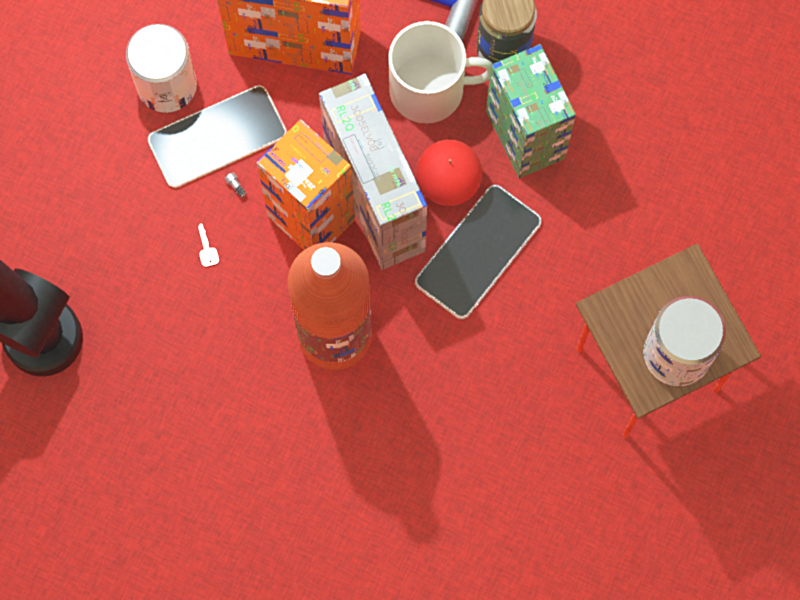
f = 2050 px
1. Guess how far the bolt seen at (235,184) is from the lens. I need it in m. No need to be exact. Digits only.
2.5
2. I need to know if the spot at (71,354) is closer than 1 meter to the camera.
Nope.
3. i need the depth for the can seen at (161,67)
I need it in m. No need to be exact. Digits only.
2.4
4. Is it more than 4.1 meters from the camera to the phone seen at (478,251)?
Nope.
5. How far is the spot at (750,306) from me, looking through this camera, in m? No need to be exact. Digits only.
2.4
